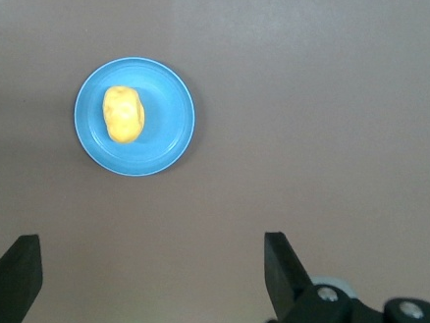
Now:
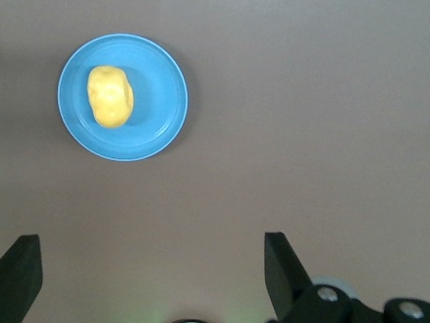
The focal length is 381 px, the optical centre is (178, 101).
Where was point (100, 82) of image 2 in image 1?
[115, 100]
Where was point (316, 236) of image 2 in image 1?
[314, 254]
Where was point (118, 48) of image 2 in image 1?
[132, 71]
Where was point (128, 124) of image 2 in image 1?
[138, 141]
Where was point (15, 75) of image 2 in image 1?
[35, 93]
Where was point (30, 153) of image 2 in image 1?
[45, 167]
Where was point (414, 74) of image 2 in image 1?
[402, 100]
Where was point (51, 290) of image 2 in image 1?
[56, 304]
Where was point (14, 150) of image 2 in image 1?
[29, 164]
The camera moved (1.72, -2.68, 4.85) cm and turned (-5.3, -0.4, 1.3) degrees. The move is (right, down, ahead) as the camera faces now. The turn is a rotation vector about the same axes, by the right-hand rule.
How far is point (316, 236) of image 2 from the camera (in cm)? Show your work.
Same point in image 1: (314, 254)
Lens distortion: small
With the camera's turn undone = (314, 254) rotated by (5.3, 0.4, -1.3) degrees = (316, 212)
Disparity in y = 212 − 236 = -24 px
Pixels from centre = 212 − 101 = 111 px
Depth = (focal length × move down − pixels from centre × move ahead) ÷ disparity = (381 × (-2.68) − 111 × 4.85) ÷ (-24) = (-1021.08 − 538.35) ÷ (-24) = -1559.43 ÷ (-24) = 65.0 cm
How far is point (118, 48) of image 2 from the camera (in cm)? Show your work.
Same point in image 1: (132, 71)
Lens distortion: small
With the camera's turn undone = (132, 71) rotated by (5.3, 0.4, -1.3) degrees = (133, 36)
Disparity in x = 133 − 118 = 15 px
Pixels from centre = 133 − 178 = -45 px
Depth = (focal length × move right − pixels from centre × move ahead) ÷ disparity = (381 × 1.72 − (-45) × 4.85) ÷ 15 = (655.32 − (-218.25)) ÷ 15 = 873.57 ÷ 15 = 58.2 cm
